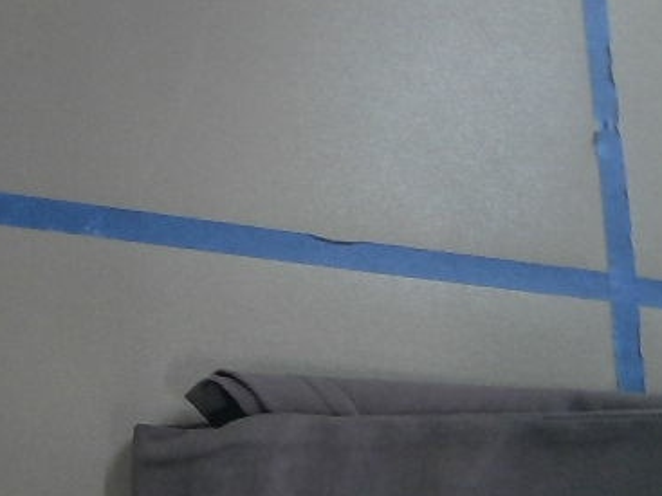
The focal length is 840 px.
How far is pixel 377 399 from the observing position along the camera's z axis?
0.236 metres

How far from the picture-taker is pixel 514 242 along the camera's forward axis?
0.890 ft

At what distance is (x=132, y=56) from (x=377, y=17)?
8.5cm

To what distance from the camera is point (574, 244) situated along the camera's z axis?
27.7cm

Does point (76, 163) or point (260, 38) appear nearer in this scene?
point (76, 163)

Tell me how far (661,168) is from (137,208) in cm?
17.8

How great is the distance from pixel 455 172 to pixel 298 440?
0.107 m

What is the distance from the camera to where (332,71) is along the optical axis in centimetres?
28.0

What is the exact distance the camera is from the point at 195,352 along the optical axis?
23.2 centimetres

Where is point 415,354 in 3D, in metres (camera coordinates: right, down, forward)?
(0.025, 0.031, 0.248)

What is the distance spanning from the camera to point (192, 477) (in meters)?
0.208

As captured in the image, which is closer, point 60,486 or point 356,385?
point 60,486

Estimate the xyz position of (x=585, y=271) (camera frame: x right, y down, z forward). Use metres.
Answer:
(0.081, 0.008, 0.274)

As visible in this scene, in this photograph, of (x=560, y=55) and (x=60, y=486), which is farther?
(x=560, y=55)

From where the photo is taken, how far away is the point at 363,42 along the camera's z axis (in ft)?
0.943

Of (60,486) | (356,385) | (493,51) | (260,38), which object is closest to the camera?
(60,486)

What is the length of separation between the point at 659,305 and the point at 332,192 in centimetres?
11.2

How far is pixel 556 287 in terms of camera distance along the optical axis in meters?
0.269

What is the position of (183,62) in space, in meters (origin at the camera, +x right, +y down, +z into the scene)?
(-0.047, -0.058, 0.268)

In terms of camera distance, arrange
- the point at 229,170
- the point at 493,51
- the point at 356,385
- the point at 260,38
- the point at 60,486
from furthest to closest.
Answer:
the point at 493,51 > the point at 260,38 > the point at 229,170 > the point at 356,385 > the point at 60,486

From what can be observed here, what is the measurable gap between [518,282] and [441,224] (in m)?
0.030

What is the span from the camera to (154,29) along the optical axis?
0.885ft

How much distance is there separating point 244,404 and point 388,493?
46mm
